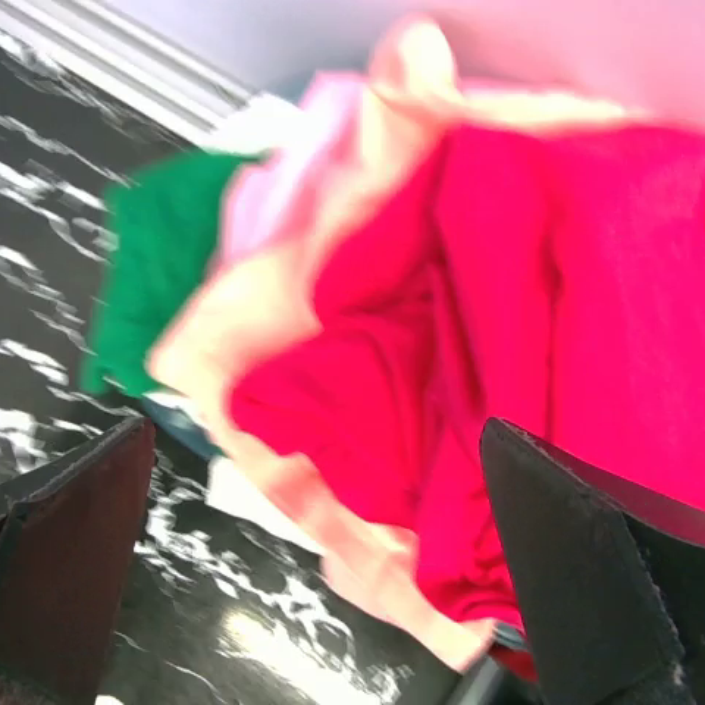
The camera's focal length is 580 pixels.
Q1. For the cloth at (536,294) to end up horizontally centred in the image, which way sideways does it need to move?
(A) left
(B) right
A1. A

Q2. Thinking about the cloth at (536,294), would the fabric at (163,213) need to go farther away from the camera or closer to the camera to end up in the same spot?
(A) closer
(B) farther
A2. A

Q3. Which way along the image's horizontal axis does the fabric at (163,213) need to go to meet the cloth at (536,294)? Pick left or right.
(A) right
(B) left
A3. A

